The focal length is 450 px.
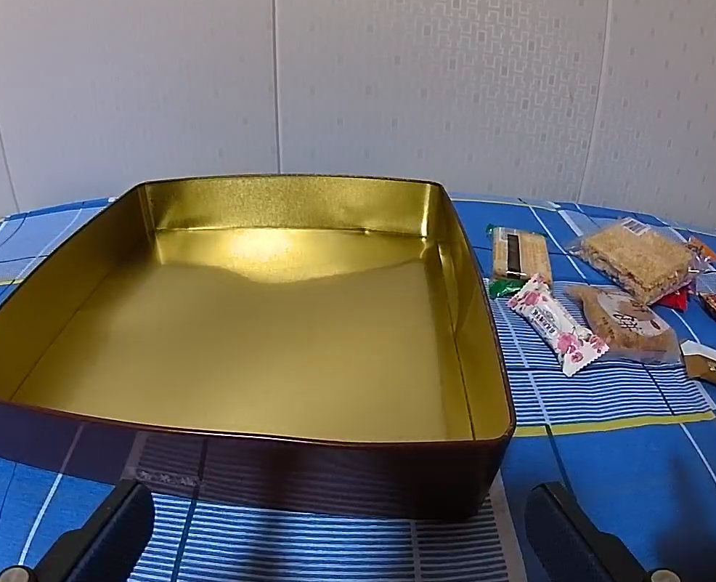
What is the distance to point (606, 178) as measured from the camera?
0.531 metres

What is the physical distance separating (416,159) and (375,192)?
0.170 metres

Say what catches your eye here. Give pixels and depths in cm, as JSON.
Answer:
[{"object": "blue checked counter", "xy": [343, 571], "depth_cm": 14.4}]

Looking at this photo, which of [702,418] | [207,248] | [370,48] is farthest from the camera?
[370,48]

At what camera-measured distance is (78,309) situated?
0.288 meters

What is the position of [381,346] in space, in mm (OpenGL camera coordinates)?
(14, -33, -264)

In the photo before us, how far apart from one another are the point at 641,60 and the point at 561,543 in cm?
60.7

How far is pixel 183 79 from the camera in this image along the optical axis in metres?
0.447

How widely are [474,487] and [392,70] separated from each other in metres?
0.446

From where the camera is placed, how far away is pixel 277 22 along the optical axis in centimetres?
42.4

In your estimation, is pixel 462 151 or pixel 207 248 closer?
pixel 207 248

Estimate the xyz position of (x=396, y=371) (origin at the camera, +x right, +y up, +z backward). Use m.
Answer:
(0.022, -0.045, -0.246)

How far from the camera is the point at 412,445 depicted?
13.7cm

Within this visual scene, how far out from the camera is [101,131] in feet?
1.520

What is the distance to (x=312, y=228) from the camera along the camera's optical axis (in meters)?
0.395

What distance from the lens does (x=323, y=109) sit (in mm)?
481

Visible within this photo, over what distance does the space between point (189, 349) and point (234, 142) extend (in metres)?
0.319

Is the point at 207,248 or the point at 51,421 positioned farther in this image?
the point at 207,248
